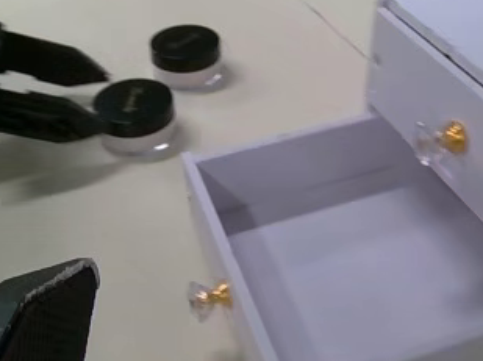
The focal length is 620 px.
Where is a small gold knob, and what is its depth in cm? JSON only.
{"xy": [205, 297], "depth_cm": 26.5}
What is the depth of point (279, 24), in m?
0.518
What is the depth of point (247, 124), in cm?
41.7
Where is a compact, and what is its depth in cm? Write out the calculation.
Position in the image: (135, 110)
Opposite edges: (102, 121), (173, 112)
Span in pixels = sqrt((173 - 102)^2 + (121 - 112)^2) = 72 px
True span ≈ 4.4 cm
Depth = focal length * true span / span in pixels = 620 * 4.4 / 72 = 37.9 cm
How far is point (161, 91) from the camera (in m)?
0.401
